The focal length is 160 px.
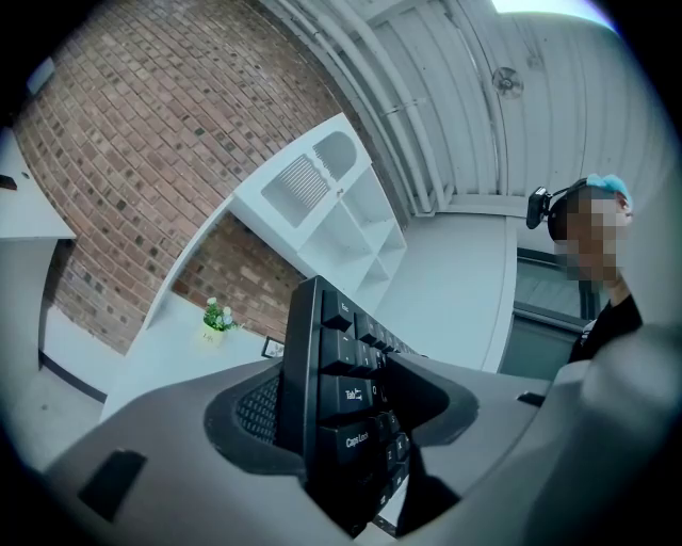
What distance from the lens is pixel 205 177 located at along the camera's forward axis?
538 mm

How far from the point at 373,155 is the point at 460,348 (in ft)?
5.48

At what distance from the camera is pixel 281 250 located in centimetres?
69.1

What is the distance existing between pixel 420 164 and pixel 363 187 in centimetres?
87.3

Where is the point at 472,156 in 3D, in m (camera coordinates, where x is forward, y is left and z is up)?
(1.046, -1.229, 1.085)

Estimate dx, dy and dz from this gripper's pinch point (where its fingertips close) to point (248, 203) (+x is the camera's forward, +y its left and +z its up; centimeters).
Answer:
(33.2, 29.6, 27.1)

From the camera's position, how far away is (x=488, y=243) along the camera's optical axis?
3.698 feet

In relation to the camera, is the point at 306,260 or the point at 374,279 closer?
the point at 306,260

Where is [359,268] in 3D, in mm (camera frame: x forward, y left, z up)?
(941, -112, 25)

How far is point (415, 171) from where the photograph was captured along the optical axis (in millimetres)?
1181

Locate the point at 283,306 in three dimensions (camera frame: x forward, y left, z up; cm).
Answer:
(93.9, 34.5, -20.9)

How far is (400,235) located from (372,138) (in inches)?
37.17

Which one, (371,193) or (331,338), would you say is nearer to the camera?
(331,338)

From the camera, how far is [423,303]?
1214 millimetres

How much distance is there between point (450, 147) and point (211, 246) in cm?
200.0

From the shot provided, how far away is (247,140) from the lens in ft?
2.00

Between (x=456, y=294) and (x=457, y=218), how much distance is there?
920mm

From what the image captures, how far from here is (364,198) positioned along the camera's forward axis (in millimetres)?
1006

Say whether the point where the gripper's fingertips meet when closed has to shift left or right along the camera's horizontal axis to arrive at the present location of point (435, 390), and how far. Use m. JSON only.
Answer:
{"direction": "right", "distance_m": 0.037}

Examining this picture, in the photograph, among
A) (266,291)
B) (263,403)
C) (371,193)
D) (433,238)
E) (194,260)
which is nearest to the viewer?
(263,403)

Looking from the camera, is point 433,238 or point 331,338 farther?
point 433,238

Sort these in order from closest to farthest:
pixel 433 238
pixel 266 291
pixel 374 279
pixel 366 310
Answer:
pixel 266 291, pixel 366 310, pixel 374 279, pixel 433 238

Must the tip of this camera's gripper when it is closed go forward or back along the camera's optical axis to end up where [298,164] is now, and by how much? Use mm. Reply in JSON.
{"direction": "forward", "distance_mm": 419}

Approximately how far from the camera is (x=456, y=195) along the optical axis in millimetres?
1445

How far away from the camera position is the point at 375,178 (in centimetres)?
83.5

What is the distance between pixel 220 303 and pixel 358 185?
1.03m

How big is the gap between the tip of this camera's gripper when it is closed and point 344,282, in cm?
82.9
